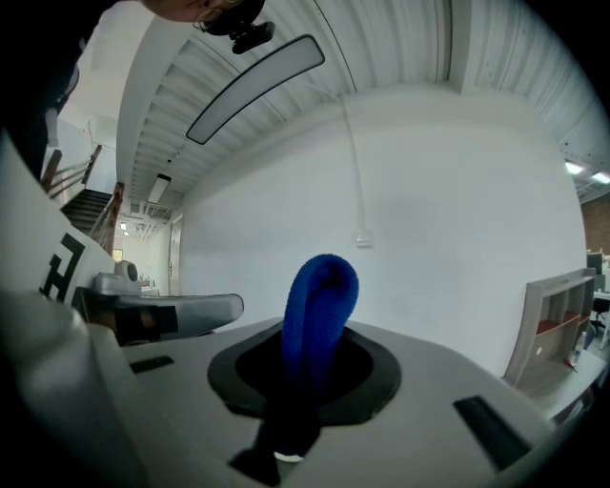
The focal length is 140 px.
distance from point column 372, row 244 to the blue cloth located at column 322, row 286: 729mm.
